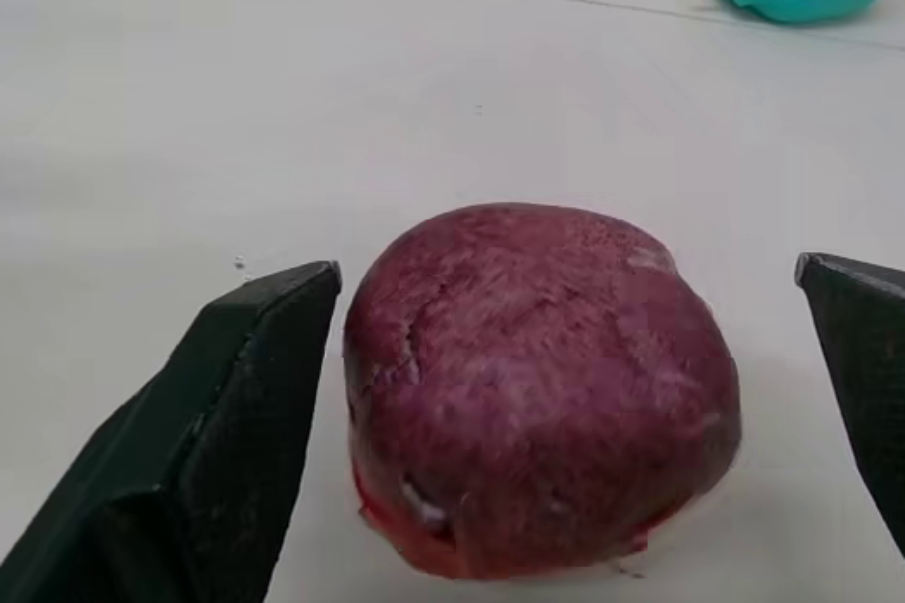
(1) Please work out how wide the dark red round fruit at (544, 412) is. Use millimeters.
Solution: ~49mm
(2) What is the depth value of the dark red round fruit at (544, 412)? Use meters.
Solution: ~0.077m
